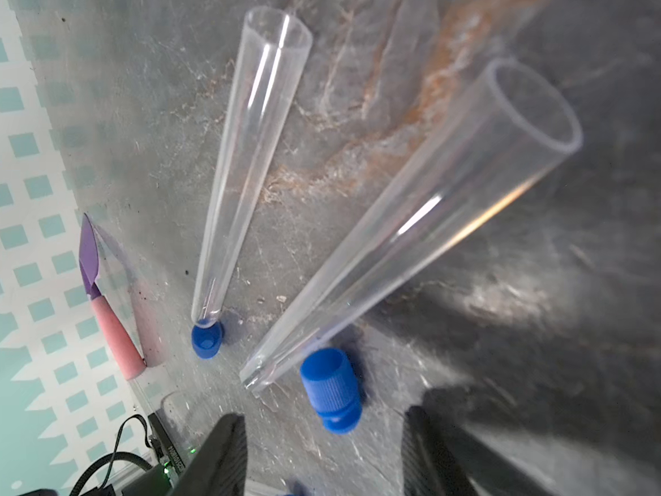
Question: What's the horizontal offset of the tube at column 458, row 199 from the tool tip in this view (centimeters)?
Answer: Right by 2.5 cm

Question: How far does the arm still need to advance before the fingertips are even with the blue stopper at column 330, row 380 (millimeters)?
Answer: 13 mm

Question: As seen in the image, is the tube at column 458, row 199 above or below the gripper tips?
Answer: Above

